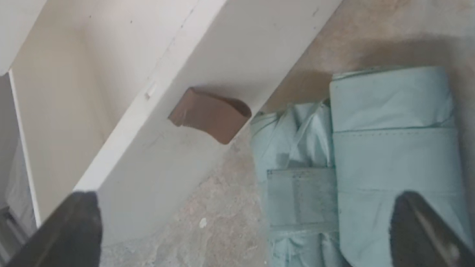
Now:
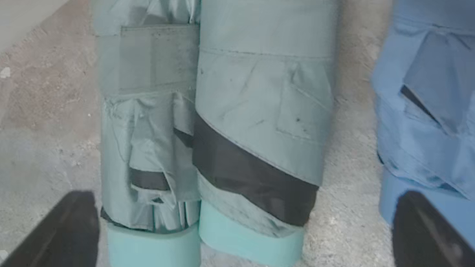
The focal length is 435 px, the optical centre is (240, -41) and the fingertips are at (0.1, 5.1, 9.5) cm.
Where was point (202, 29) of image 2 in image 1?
[337, 171]
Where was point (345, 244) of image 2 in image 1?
out of view
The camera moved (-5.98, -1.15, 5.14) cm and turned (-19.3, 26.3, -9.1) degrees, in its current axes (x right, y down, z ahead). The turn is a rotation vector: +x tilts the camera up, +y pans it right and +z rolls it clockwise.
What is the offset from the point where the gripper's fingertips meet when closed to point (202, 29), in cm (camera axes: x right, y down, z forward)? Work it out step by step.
In image 1: (337, 171)
Lens distortion: small
With the camera's turn undone = (337, 171) rotated by (19.3, -26.3, 9.1) degrees = (112, 7)
Shift in x = 112 - 202 = -90 px
Pixels from centre = 112 - 240 = -128 px
Depth = (focal length · move right - pixels from centre · move ahead) / shift = (435 · (-5.98) - (-128) · 5.14) / (-90) = (-2601.3 - (-657.92)) / (-90) = -1943.38 / (-90) = 21.6 cm
Right of the camera ≈ -1.9 cm
Down from the camera ≈ 3.2 cm
Offset = (right, down, depth) - fingertips = (-1.9, 3.2, 21.6) - (0.1, 5.1, 9.5) = (-2.0, -1.9, 12.1) cm
Would closing now pinch that exact spot? no
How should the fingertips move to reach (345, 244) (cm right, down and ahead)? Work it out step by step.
In image 1: out of view, so can't triangulate
Depth by eye ≈ 22.8 cm
Right of the camera ≈ 5.5 cm
Down from the camera ≈ 13.9 cm
Offset = (right, down, depth) - fingertips = (5.5, 13.9, 22.8) - (0.1, 5.1, 9.5) = (5.4, 8.8, 13.3) cm
Would closing now pinch that exact spot? no
